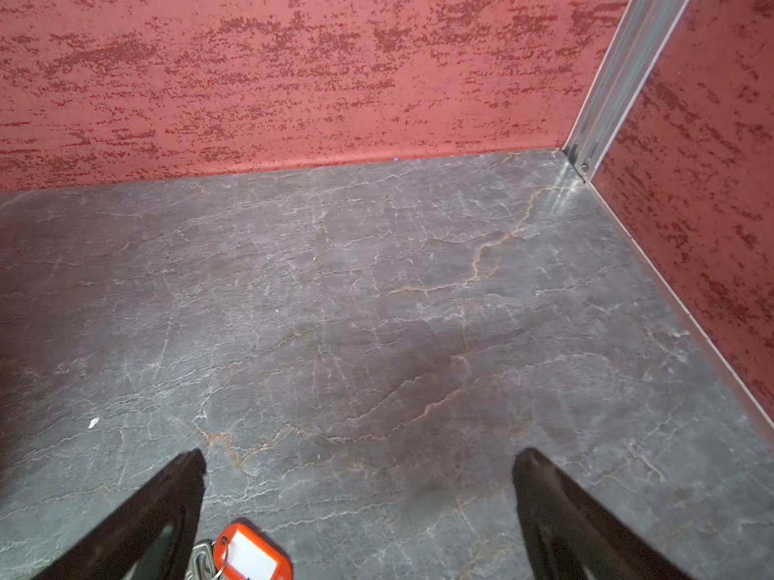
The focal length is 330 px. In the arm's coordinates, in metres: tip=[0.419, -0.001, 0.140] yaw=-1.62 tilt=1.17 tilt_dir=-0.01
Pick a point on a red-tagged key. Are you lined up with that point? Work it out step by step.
Red-tagged key: at (256, 562)
Where the gripper would land if it went straight down: (371, 527)
Offset right in the image ≈ -0.064 m
Offset up in the image ≈ -0.015 m
Image right, in the arm's axes = (cos(yaw), sin(yaw)) = (cos(-1.62), sin(-1.62)) = (-0.049, -0.999)
Image up, in the arm's axes = (-sin(yaw), cos(yaw)) = (0.999, -0.049)
Move = offset right × image right + offset up × image up = -0.064 × (-0.049, -0.999) + (-0.015) × (0.999, -0.049) = (-0.012, 0.065) m
Target = tip + move = (0.419, -0.001) + (-0.012, 0.065) = (0.407, 0.064) m
Distance to move = √((-0.012)² + 0.065²) = 0.066 m
Lined up (within 0.02 m)? 0.066 ≥ 0.02, so no
